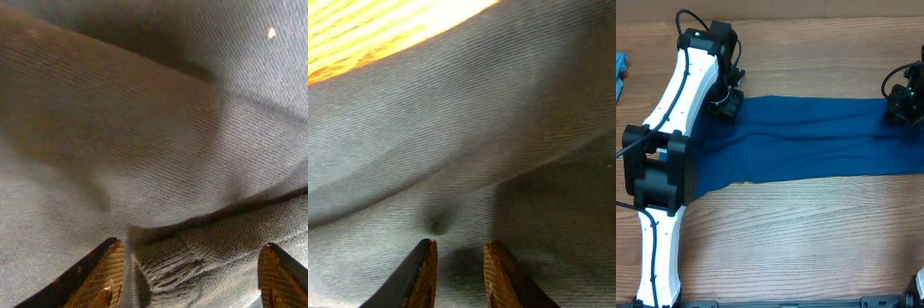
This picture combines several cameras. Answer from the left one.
Identify the one closer to the camera: the point at (120,268) or the point at (67,274).

point at (67,274)

Measure how much further back the point at (110,277) is relative to the point at (80,288). In cm, please. Just the number.

2.1

From where this photo was taken, how far away is the point at (99,280) in cm? Just the number.

7.5

How far into the scene is the point at (80,273), counting from the camera in cm? Just the number.

7.0

Estimate depth: the point at (271,283). In cm, please. Just the number.

7.7

